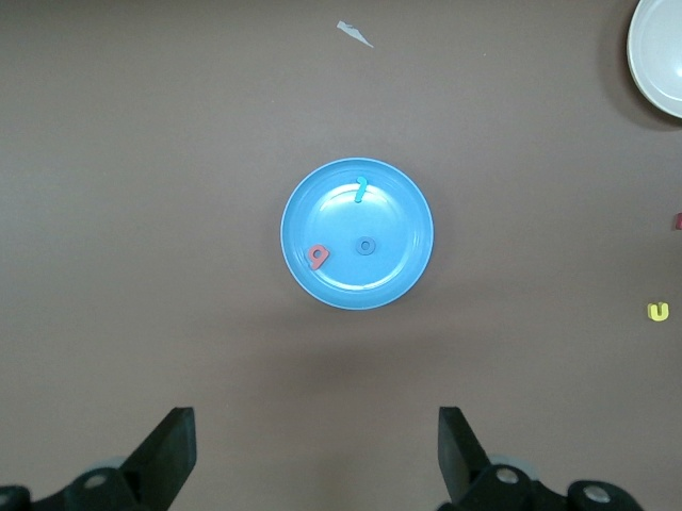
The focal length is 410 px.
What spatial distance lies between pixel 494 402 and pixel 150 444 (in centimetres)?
55.5

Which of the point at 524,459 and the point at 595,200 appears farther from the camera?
the point at 524,459

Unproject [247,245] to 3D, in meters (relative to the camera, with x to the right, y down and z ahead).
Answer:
(-0.132, -0.020, 0.565)

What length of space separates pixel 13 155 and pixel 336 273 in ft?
1.536

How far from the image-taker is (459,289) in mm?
565

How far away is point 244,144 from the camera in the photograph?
21.61 inches

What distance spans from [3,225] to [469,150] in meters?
0.647

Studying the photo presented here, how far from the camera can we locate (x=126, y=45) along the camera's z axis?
0.537m

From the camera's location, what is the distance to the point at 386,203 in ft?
1.796

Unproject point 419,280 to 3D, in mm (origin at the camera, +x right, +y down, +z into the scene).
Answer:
(102, 28, 565)

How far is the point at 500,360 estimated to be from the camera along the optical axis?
1.890 ft

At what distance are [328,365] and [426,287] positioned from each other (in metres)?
0.175

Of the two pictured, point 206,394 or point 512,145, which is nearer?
point 512,145

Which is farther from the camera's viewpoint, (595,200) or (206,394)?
(206,394)

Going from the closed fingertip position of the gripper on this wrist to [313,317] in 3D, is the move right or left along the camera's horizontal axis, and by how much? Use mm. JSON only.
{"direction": "left", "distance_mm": 32}

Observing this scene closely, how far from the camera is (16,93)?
0.548m

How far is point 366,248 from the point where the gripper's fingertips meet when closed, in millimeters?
400

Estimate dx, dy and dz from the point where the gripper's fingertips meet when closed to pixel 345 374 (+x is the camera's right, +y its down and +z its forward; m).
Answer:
(0.012, 0.099, 0.419)

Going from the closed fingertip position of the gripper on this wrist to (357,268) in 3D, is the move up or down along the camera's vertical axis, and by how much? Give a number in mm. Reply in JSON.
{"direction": "up", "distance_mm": 51}

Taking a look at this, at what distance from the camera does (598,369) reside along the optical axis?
0.574 metres

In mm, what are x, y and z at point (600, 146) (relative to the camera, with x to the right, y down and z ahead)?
(336, -150, 538)

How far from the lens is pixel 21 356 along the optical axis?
592 mm

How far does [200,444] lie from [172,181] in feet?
1.248

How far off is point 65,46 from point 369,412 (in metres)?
0.644

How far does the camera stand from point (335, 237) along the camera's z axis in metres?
0.554
